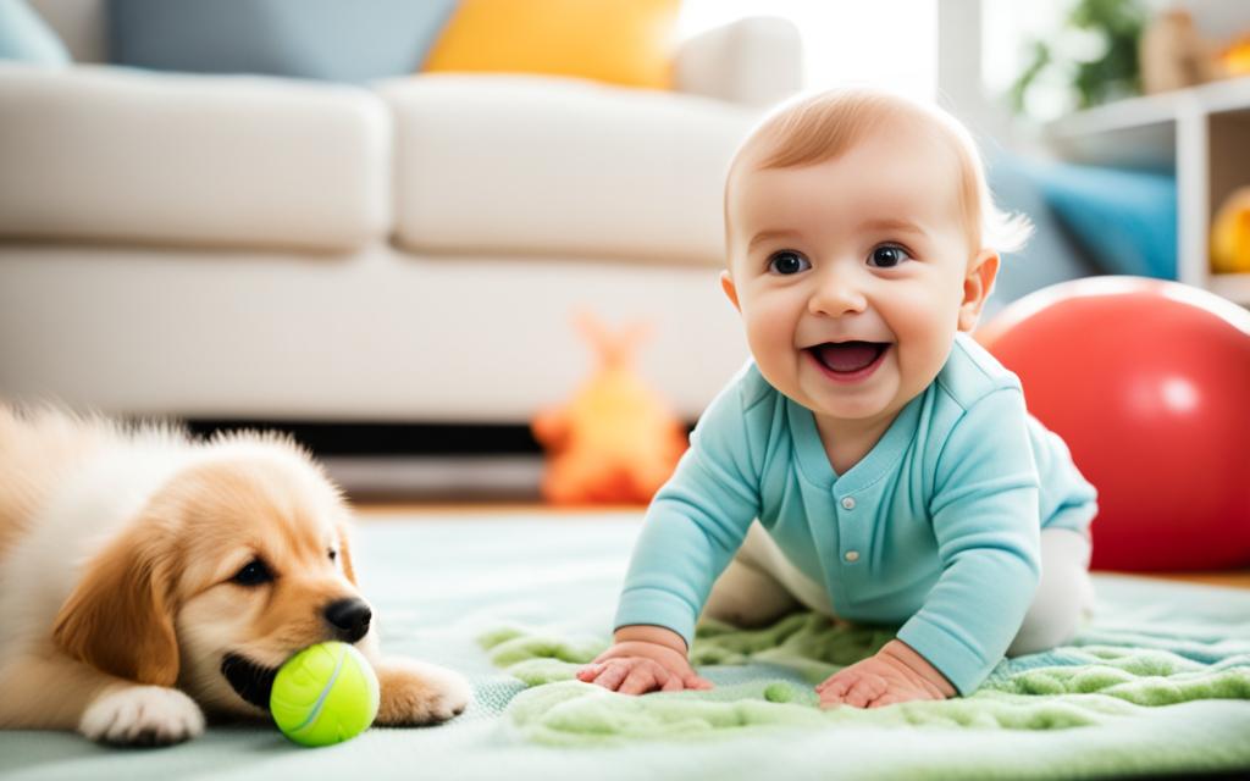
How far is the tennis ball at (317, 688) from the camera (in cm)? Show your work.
Endpoints: (269, 696), (379, 695)
Actual size ≈ 7.1 cm
Size in the image = √((379 − 269)² + (696 − 695)²) = 110 px
Focal length ≈ 1200 px
Depth = focal length × actual size ÷ size in the image = 1200 × 7.1 ÷ 110 = 77.5 cm
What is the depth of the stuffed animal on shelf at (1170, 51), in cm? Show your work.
Endpoints: (1174, 8), (1174, 91)
Actual size ≈ 24.5 cm
Size in the image = 91 − 8 = 83 px
Depth = focal length × actual size ÷ size in the image = 1200 × 24.5 ÷ 83 = 354.2 cm
